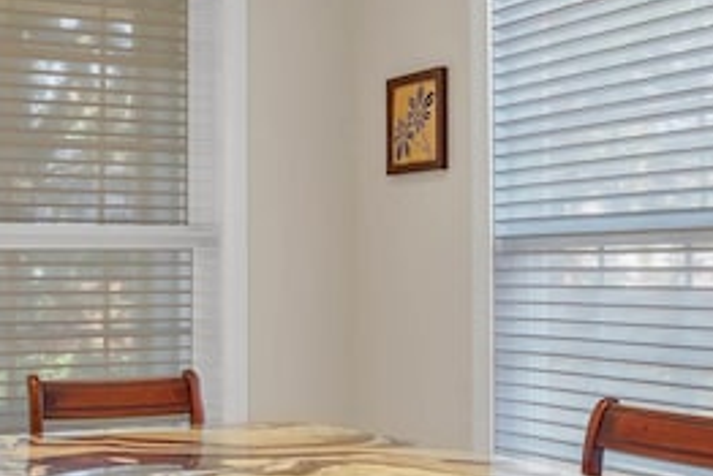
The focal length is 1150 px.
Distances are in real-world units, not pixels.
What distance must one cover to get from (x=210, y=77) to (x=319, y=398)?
44.6 inches

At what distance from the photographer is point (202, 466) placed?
188cm

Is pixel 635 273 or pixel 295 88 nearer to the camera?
pixel 635 273

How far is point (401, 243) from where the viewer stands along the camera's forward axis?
12.2ft

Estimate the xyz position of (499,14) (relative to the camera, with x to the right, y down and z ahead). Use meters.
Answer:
(0.40, -0.64, 3.34)

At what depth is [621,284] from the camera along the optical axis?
2.93 metres

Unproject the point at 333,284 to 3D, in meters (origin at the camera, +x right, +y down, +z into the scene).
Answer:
(-0.08, 0.16, 3.93)

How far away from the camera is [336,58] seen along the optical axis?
13.0 feet

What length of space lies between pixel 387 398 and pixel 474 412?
0.46 meters

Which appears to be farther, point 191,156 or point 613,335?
point 191,156

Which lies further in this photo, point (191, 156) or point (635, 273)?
point (191, 156)

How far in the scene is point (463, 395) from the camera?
11.2ft

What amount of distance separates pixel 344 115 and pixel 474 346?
1.02 meters

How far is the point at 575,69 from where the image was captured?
3.08 meters

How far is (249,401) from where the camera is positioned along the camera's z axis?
375cm

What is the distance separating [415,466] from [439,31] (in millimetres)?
1912

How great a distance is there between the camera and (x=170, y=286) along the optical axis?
3.71m

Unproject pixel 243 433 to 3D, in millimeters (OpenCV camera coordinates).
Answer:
(-224, 387, 2264)

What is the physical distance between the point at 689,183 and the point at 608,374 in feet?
1.76

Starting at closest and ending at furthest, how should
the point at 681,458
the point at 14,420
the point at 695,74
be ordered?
the point at 681,458 → the point at 695,74 → the point at 14,420

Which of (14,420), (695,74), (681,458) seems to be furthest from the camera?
(14,420)

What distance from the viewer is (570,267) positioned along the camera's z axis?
310 centimetres

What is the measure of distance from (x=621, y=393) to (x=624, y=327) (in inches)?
6.4
